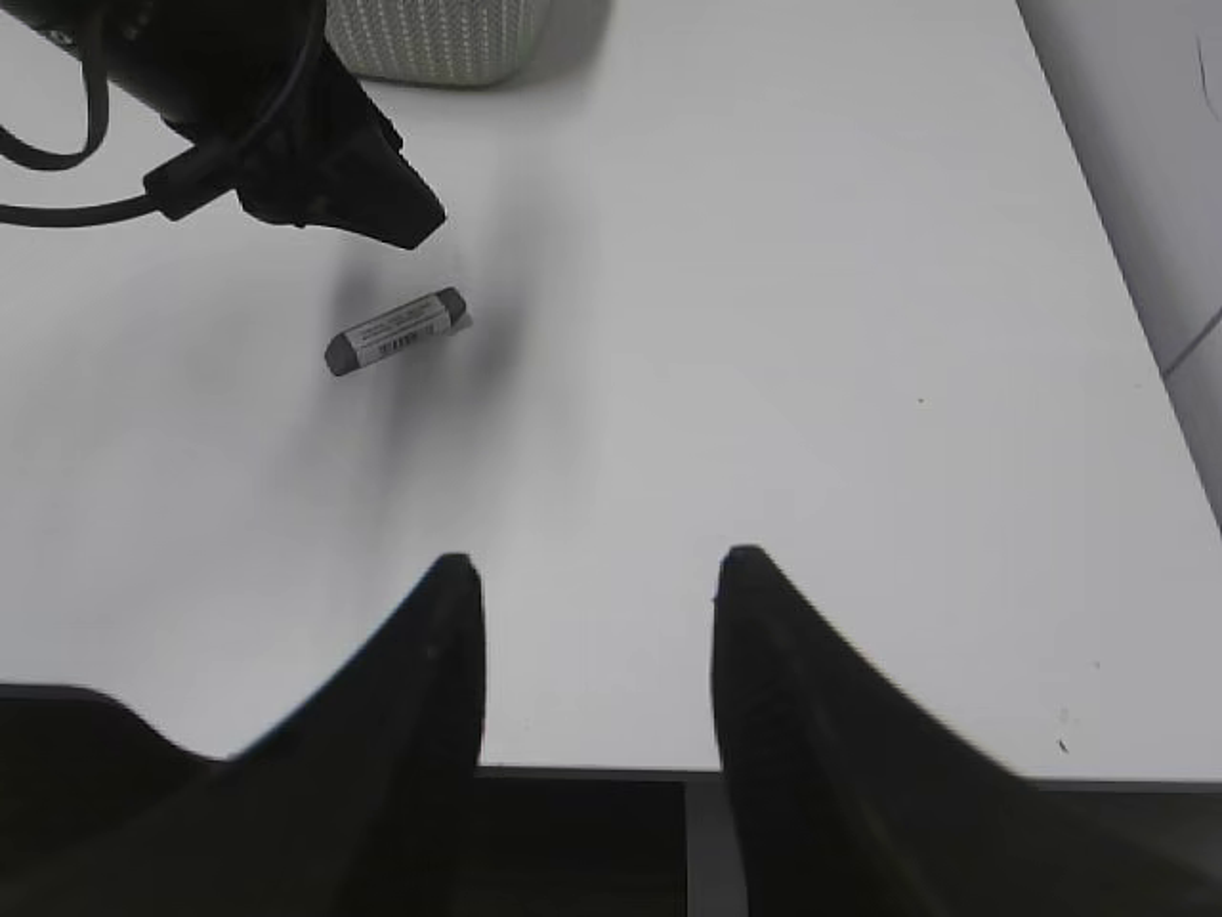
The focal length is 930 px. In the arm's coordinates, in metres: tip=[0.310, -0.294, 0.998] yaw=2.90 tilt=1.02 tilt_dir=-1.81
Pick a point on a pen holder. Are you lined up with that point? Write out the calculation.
Pen holder: pixel (434, 42)
Going straight down, the gripper lands at: (593, 886)
Error right in the image ≈ -0.079 m
Error up in the image ≈ 0.388 m
Image right, in the arm's axes = (cos(yaw), sin(yaw)) = (cos(2.90), sin(2.90)) = (-0.971, 0.239)
Image up, in the arm's axes = (-sin(yaw), cos(yaw)) = (-0.239, -0.971)
Move = error right × image right + error up × image up = -0.079 × (-0.971, 0.239) + 0.388 × (-0.239, -0.971) = (-0.016, -0.396) m
New position = tip + move = (0.310, -0.294) + (-0.016, -0.396) = (0.294, -0.690) m
Distance to move = √((-0.016)² + (-0.396)²) = 0.396 m
Lined up (within 0.02 m)? 0.396 ≥ 0.02, so no
